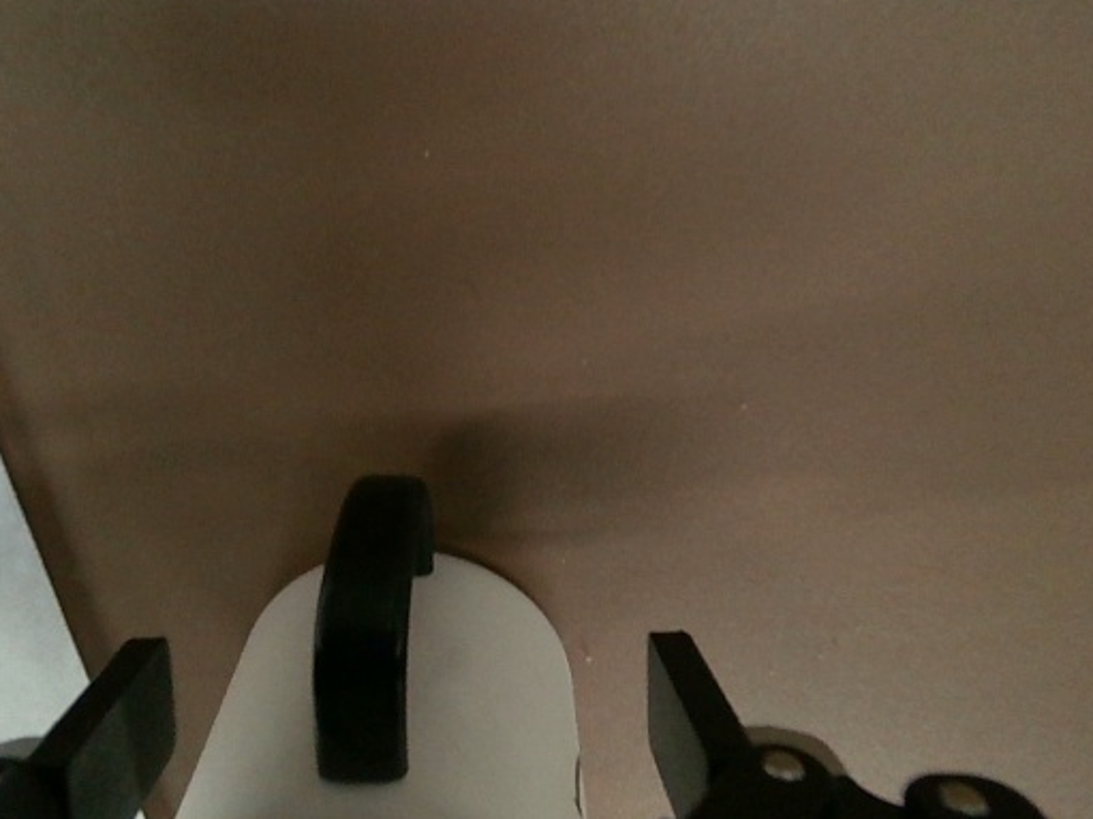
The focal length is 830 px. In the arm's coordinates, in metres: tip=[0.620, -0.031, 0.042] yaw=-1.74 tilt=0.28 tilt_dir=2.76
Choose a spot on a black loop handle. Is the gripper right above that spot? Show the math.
Black loop handle: pixel (383, 537)
Where the gripper would land: (412, 648)
Error right in the image ≈ -0.005 m
Error up in the image ≈ 0.023 m
Image right, in the arm's axes = (cos(yaw), sin(yaw)) = (cos(-1.74), sin(-1.74)) = (-0.168, -0.986)
Image up, in the arm's axes = (-sin(yaw), cos(yaw)) = (0.986, -0.168)
Move = error right × image right + error up × image up = -0.005 × (-0.168, -0.986) + 0.023 × (0.986, -0.168) = (0.024, 0.001) m
Target = tip + move = (0.620, -0.031) + (0.024, 0.001) = (0.644, -0.030) m
Distance to move = √(0.024² + 0.001²) = 0.024 m
Lined up (within 0.02 m)? 0.024 ≥ 0.02, so no
